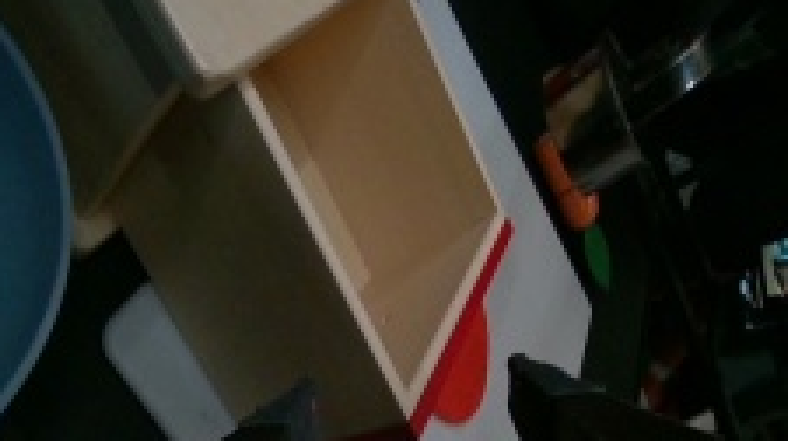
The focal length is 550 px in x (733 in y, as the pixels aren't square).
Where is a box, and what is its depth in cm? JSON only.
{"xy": [334, 215], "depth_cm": 30.0}
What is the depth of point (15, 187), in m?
0.17
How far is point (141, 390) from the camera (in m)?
0.21
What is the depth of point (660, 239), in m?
0.68
